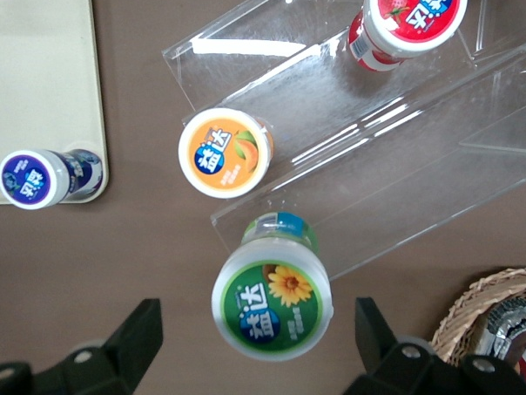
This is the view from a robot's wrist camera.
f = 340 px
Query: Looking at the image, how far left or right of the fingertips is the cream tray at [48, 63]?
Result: Left 24.8 cm.
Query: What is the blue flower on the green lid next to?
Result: The flower is yellow, beside white lettering.
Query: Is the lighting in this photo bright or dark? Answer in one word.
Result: Bright
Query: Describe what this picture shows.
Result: Four small containers with colourful lids sit around a brown surface, with a clear plastic tray, a cream tray, part of a woven basket and black gripper fingers also in view.
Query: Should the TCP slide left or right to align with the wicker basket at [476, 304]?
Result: Right.
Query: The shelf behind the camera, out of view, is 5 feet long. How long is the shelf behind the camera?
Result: The shelf is 5 feet long.
